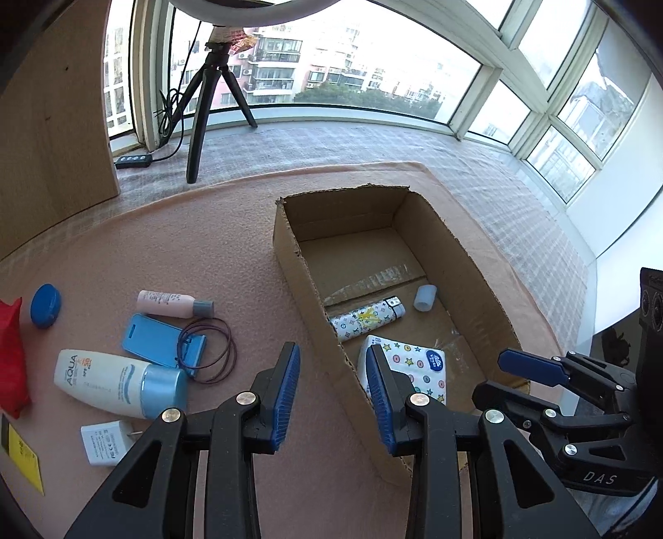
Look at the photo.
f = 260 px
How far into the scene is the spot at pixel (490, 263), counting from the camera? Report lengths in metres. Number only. 0.345
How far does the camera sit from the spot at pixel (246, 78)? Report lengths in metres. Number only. 0.335
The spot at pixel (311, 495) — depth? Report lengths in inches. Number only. 5.6
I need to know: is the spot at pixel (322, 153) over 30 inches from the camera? No
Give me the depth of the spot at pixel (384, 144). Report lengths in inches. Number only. 18.4
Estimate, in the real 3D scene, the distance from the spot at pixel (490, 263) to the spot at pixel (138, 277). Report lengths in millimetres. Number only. 461
